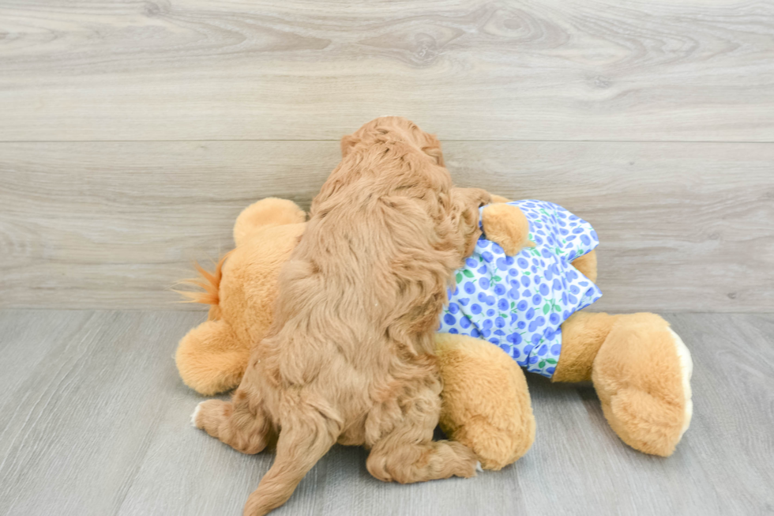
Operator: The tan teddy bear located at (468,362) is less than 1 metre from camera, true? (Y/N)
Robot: Y.
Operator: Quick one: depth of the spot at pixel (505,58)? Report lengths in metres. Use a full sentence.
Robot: Relative to the camera, the spot at pixel (505,58) sits at a depth of 0.645 metres.
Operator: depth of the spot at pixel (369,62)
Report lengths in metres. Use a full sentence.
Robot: From where the picture was taken, the spot at pixel (369,62) is about 0.648 metres away.
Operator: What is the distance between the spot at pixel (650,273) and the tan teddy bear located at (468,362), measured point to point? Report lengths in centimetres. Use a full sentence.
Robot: The distance separating the spot at pixel (650,273) and the tan teddy bear located at (468,362) is roughly 28.7 centimetres.
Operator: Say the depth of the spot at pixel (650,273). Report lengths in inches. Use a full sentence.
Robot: From where the picture was taken, the spot at pixel (650,273) is about 28.9 inches away.
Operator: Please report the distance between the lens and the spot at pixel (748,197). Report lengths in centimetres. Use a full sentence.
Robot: The z-distance from the camera to the spot at pixel (748,197) is 70.3 centimetres.
